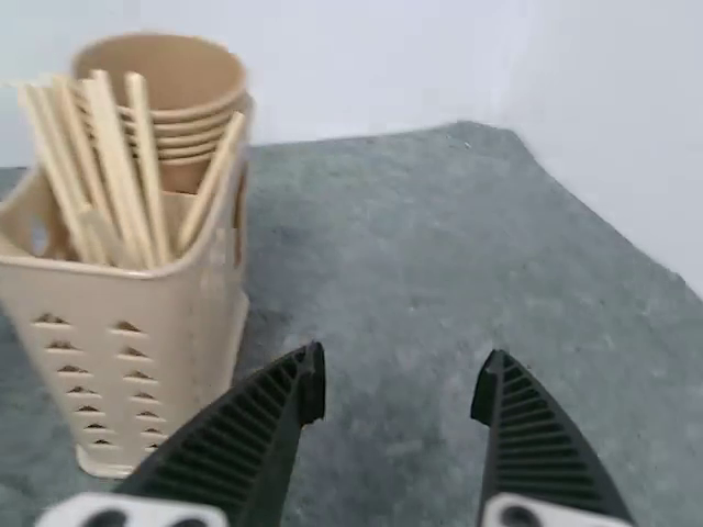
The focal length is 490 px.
proximity winner the white wall @ x=439, y=55 vs the basket @ x=121, y=331	basket
depth at the surface at x=399, y=469 (inches)	11
the surface at x=369, y=108 to the basket @ x=121, y=331 dist (inches)	17
closest between the surface at x=621, y=152 and the surface at x=453, y=143	surface at x=621, y=152
nearest to cam (the surface at x=193, y=299|the surface at x=511, y=58)	surface at x=193, y=299
